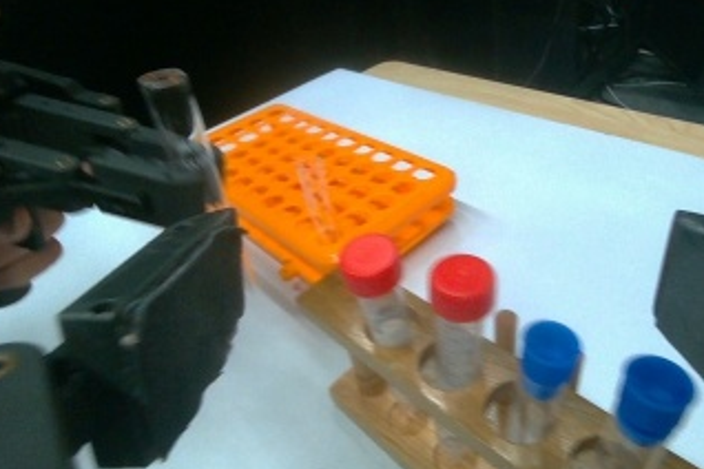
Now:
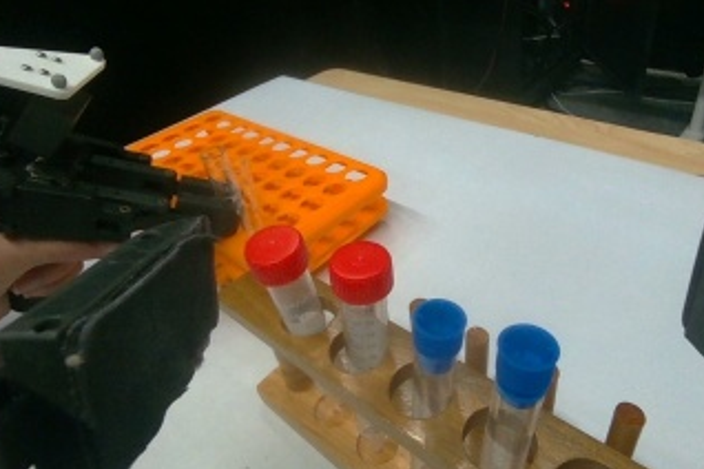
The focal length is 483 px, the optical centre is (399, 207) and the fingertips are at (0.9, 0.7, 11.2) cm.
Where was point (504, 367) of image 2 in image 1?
[629, 401]
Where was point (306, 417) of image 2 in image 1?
[380, 422]
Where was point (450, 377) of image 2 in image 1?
[554, 402]
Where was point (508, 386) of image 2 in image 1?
[631, 421]
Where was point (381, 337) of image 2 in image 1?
[475, 354]
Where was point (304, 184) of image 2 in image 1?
[371, 182]
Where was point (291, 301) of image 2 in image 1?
[379, 312]
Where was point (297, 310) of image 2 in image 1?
[384, 321]
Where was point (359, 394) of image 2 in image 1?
[451, 412]
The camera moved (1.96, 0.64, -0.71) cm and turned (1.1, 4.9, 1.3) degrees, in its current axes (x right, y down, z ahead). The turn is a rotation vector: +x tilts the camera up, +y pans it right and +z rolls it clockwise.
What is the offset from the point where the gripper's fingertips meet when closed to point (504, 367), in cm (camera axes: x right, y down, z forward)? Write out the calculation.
Match in image 1: (629, 401)
Lens distortion: small
Corrected for the turn = (629, 401) rotated by (-1.1, -4.9, -1.3) degrees = (586, 400)
Shift in x = 586 - 504 = 82 px
Pixels from centre = 586 - 399 = 187 px
Depth = (focal length * move right - pixels from centre * move ahead) / shift = (483 * 1.96 - 187 * (-0.71)) / 82 = (946.68 - (-132.77)) / 82 = 1079.45 / 82 = 13.2 cm
Right of the camera = (x - centre x) * depth / focal length = (504 - 399) * 13.2 / 483 = 2.9 cm
Down from the camera = (y - centre y) * depth / focal length = (367 - 207) * 13.2 / 483 = 4.4 cm
Offset = (right, down, depth) - fingertips = (2.9, 4.4, 13.2) - (0.9, 0.7, 11.2) = (2.0, 3.7, 2.0) cm
Is that point where the fingertips would close? no
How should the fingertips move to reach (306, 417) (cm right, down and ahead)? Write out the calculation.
Match in image 1: (380, 422)
Lens distortion: small
Corrected for the turn = (380, 422) rotated by (-1.1, -4.9, -1.3) degrees = (343, 436)
Shift in x = 343 - 306 = 37 px
Pixels from centre = 343 - 399 = -56 px
Depth = (focal length * move right - pixels from centre * move ahead) / shift = (483 * 1.96 - (-56) * (-0.71)) / 37 = (946.68 - 39.76) / 37 = 906.92 / 37 = 24.5 cm
Right of the camera = (x - centre x) * depth / focal length = (306 - 399) * 24.5 / 483 = -4.7 cm
Down from the camera = (y - centre y) * depth / focal length = (417 - 207) * 24.5 / 483 = 10.7 cm
Offset = (right, down, depth) - fingertips = (-4.7, 10.7, 24.5) - (0.9, 0.7, 11.2) = (-5.6, 10.0, 13.3) cm
Is that point where the fingertips would close? no
